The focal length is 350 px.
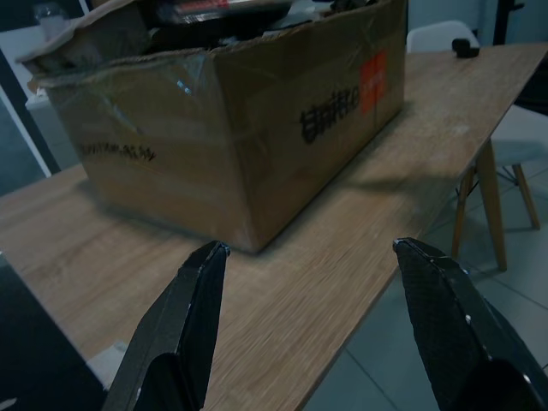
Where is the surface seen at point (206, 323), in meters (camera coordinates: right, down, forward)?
(-0.018, 0.029, 0.084)

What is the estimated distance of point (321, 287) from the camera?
262 millimetres

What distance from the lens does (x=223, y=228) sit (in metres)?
0.334

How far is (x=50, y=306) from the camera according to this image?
302 mm

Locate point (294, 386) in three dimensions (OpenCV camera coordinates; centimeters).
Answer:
(0.7, 10.3, 19.6)

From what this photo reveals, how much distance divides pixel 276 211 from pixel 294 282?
9.1 cm

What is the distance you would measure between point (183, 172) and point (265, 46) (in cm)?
13.3

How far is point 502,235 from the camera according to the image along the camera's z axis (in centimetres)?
94.9

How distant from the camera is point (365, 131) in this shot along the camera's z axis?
1.604 ft

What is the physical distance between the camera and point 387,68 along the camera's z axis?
0.519 meters

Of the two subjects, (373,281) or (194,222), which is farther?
(194,222)

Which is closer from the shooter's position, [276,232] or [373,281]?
[373,281]

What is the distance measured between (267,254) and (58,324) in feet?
0.596

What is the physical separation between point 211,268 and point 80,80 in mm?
335

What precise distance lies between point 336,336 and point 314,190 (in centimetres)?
20.3

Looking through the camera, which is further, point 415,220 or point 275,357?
point 415,220

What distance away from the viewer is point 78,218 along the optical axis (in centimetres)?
44.8

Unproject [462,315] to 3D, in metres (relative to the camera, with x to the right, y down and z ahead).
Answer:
(0.037, 0.023, 0.071)

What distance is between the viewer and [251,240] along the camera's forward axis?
323 millimetres

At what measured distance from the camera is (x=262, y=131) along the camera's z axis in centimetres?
30.6

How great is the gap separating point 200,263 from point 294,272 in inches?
7.86
